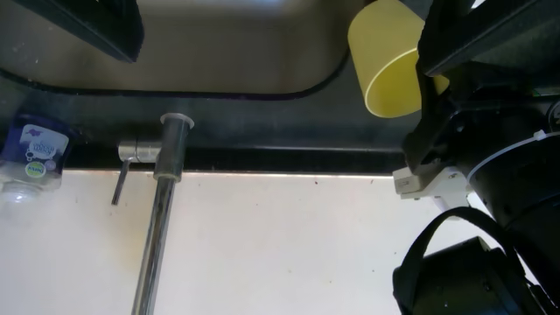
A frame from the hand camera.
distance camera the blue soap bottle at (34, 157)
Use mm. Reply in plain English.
The depth of the blue soap bottle at (34, 157) is 407 millimetres.
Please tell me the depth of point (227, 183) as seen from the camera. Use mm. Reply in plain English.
The depth of point (227, 183) is 505 millimetres.
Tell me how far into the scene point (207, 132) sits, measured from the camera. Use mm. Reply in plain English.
Along the camera's viewing axis, point (207, 132) is 465 millimetres out.
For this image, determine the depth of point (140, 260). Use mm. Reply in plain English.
Judging by eye, point (140, 260) is 450 millimetres from the camera.
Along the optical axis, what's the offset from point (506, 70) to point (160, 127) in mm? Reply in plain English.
The offset in depth of point (160, 127) relative to point (506, 70) is 274 millimetres.
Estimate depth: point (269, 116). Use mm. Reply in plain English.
Point (269, 116) sits 422 millimetres from the camera.
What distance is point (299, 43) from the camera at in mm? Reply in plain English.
From where the picture was taken, point (299, 43) is about 362 millimetres away.
